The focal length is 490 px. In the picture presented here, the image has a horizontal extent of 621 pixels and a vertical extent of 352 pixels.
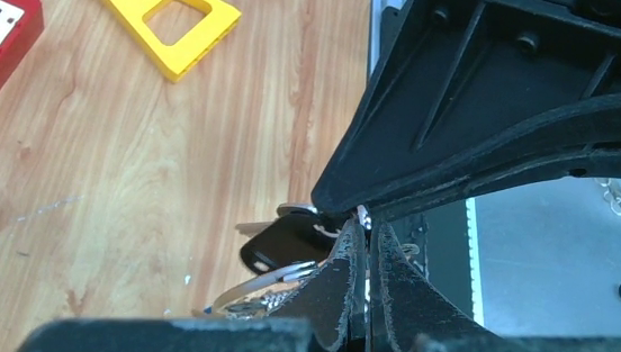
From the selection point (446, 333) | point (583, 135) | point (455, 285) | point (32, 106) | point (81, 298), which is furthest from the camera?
point (455, 285)

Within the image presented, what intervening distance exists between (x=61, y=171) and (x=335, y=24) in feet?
0.997

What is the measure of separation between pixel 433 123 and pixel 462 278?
0.357 meters

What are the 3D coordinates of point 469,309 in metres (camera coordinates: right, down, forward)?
(0.153, 0.129, 0.451)

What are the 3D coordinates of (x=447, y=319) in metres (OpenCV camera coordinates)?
(0.022, 0.023, 0.076)

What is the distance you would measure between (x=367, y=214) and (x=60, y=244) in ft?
0.895

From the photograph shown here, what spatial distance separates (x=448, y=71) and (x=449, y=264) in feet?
1.136

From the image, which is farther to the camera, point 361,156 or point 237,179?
point 237,179

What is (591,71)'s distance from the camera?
126 mm

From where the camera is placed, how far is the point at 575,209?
0.566 metres

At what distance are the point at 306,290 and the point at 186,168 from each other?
0.323 metres

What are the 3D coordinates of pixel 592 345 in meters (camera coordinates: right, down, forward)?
(0.020, 0.012, 0.032)

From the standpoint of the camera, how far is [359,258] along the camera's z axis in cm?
11.3

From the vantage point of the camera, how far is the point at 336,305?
0.280ft

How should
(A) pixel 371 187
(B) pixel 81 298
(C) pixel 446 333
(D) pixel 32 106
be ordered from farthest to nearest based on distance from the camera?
(D) pixel 32 106, (B) pixel 81 298, (A) pixel 371 187, (C) pixel 446 333

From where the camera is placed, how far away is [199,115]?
0.423 meters

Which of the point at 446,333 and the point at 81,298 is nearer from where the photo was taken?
the point at 446,333

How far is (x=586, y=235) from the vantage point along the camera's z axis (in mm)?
557

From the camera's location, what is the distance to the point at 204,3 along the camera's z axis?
1.488 ft

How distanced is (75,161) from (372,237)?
30.6cm

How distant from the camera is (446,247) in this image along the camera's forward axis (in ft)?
1.529

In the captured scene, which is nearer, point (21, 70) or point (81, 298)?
point (81, 298)

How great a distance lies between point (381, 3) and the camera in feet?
1.858
